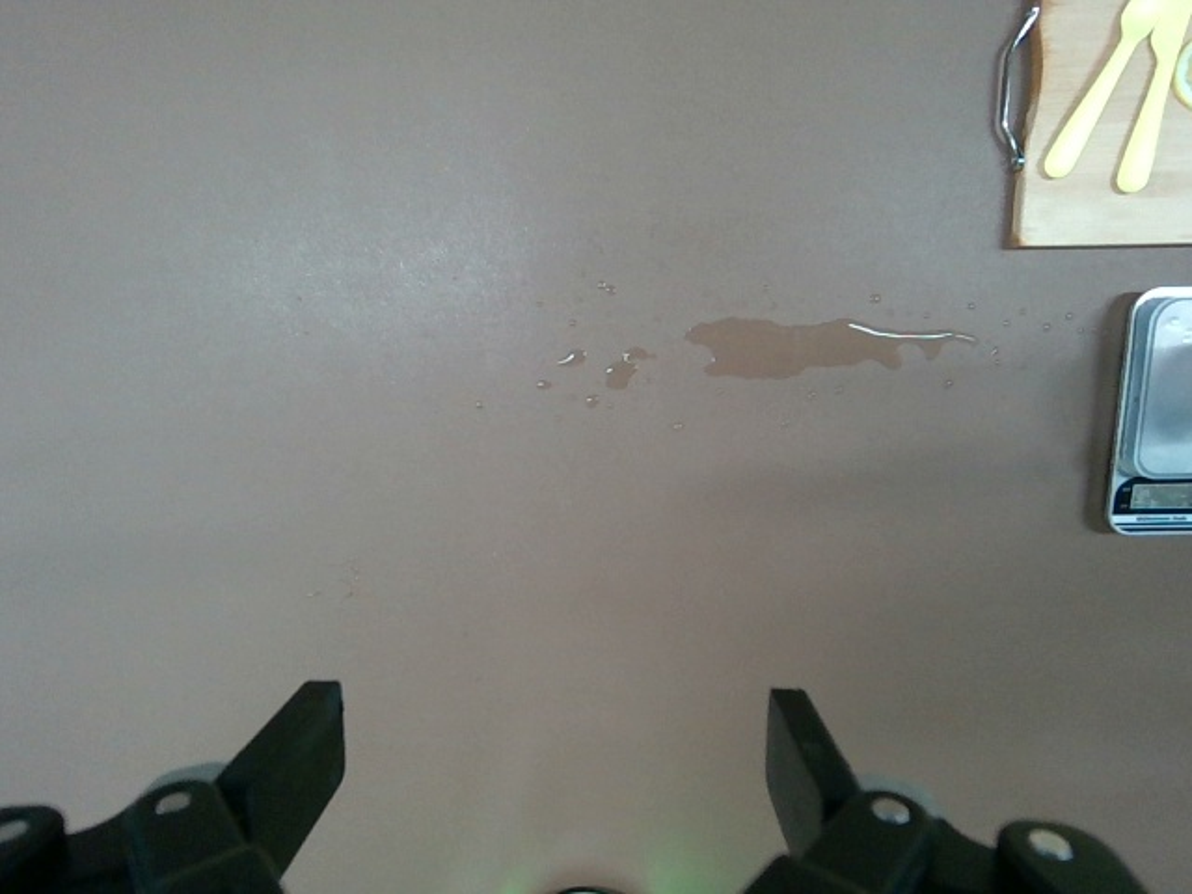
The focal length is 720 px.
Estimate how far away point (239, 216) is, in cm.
58.8
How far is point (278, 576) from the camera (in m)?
0.652
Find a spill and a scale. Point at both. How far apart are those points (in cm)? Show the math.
Spill: at (751, 349), depth ≈ 60.0 cm
Scale: at (1151, 438), depth ≈ 56.9 cm
Gap across the image ≈ 32.2 cm
Depth gap = 60.0 - 56.9 = 3.1 cm
Total distance = sqrt(gap across the image^2 + depth gap^2) = sqrt(32.2^2 + 3.1^2) = 32.3 cm
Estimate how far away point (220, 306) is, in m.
0.603
